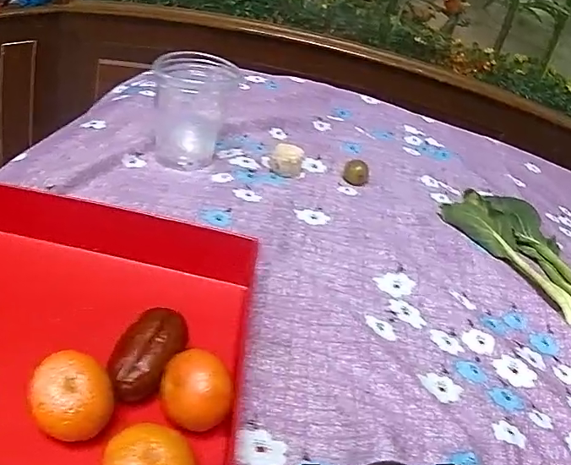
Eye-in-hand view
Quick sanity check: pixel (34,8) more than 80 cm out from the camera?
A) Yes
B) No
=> A
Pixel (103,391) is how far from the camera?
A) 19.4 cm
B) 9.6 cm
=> A
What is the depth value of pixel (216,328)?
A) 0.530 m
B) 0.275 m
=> B
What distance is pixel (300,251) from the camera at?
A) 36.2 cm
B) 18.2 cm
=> A
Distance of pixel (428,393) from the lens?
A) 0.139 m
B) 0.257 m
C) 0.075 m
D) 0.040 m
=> B
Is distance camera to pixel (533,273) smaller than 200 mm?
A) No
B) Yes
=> A
